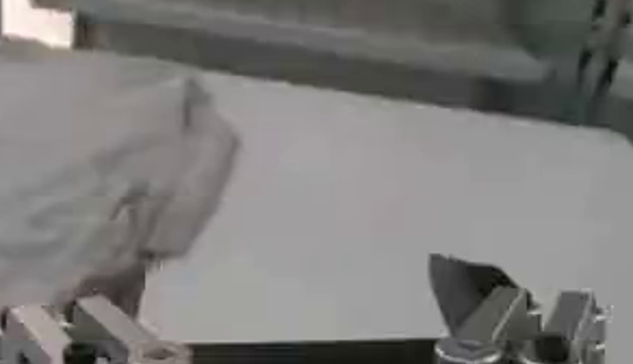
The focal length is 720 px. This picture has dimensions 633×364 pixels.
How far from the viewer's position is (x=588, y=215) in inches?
21.09

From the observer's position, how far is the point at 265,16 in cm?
122.9

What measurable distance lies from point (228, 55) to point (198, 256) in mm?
1207

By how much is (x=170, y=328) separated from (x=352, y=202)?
188 millimetres

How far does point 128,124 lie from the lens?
21.38 inches

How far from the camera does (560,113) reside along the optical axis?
120.3cm

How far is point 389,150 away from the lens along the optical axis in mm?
590

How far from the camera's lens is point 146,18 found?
1.191 m

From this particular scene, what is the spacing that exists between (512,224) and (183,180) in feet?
0.741

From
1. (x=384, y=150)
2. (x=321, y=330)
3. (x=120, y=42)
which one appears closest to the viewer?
(x=321, y=330)

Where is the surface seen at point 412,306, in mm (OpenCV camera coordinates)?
(50, 65, 390)

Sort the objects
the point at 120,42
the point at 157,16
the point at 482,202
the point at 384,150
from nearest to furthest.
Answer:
the point at 482,202, the point at 384,150, the point at 157,16, the point at 120,42

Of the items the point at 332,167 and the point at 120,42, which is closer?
the point at 332,167

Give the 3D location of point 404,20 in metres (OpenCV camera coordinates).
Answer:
(0.162, -0.303, 1.339)

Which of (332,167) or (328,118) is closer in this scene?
(332,167)

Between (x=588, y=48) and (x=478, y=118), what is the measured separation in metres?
0.497

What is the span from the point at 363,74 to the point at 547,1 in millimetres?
404

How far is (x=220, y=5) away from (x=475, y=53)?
1.477 feet

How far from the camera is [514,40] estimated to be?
53.13 inches

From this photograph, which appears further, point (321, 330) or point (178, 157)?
point (178, 157)

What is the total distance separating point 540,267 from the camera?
454mm

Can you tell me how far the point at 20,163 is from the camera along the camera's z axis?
459mm

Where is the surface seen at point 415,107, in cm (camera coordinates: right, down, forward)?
(9.5, -7.4, 70.7)
